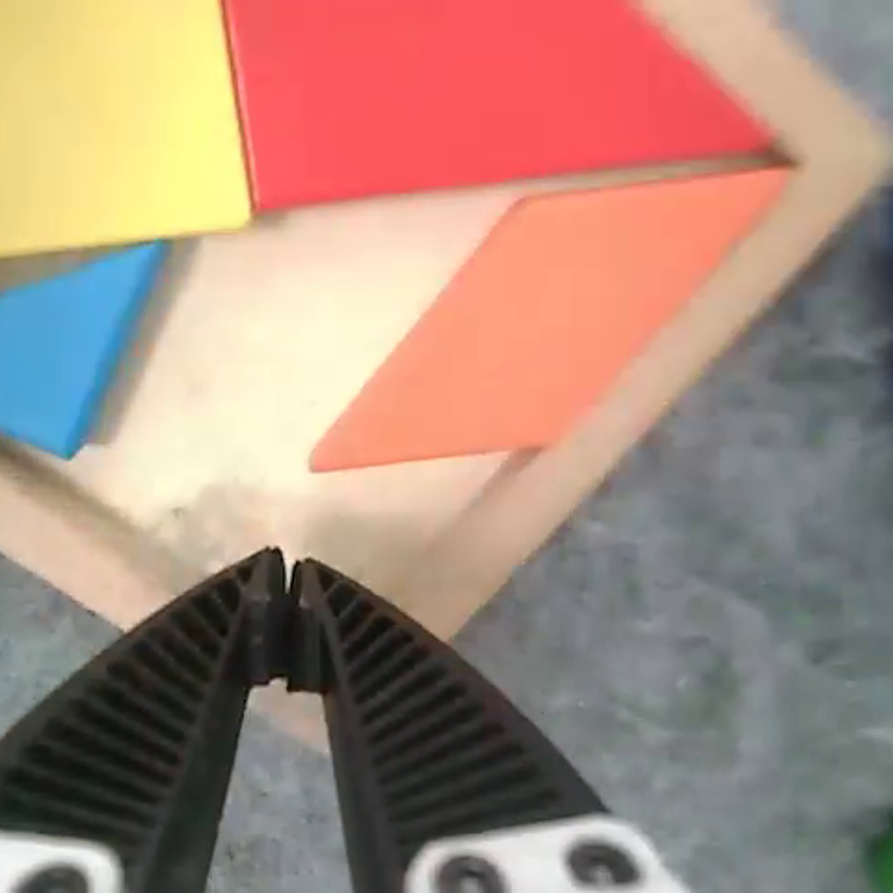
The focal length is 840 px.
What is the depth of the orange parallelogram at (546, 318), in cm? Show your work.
Real size ≈ 2.9 cm
Edges: (474, 253), (614, 379)
Size in the image = √((614 − 474)² + (379 − 253)²) = 188 px
Depth = focal length × real size ÷ size in the image = 840 × 2.9 ÷ 188 = 13.0 cm
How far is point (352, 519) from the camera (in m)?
0.14
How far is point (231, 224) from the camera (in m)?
0.12
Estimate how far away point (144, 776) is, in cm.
8.7
